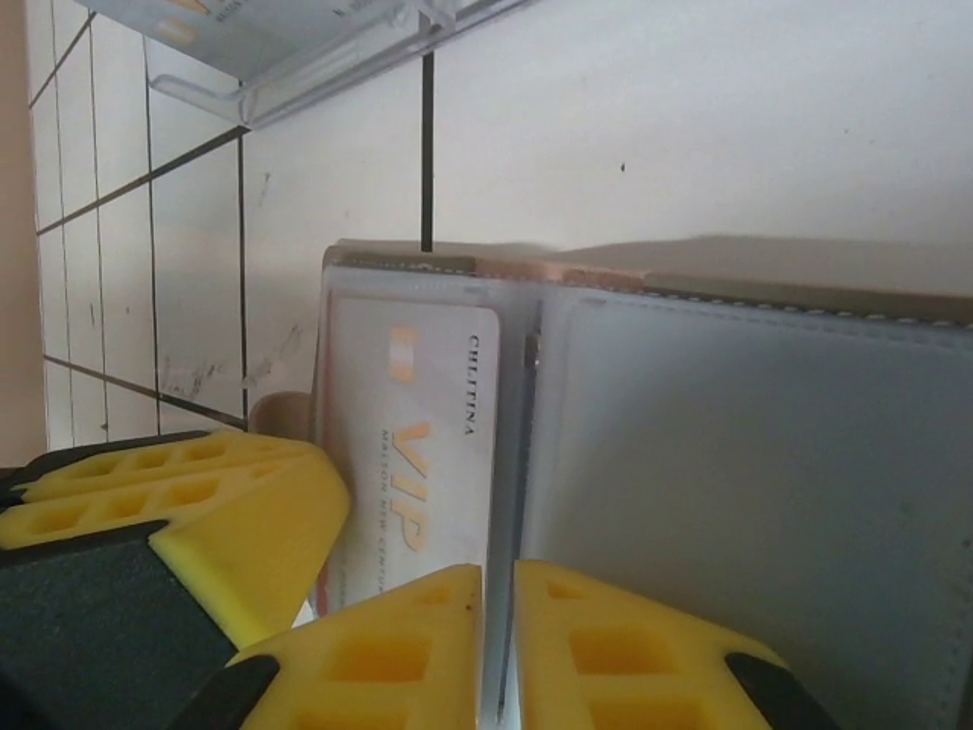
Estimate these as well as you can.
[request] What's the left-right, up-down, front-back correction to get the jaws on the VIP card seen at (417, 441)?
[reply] Left by 2cm, then up by 1cm, then forward by 3cm.
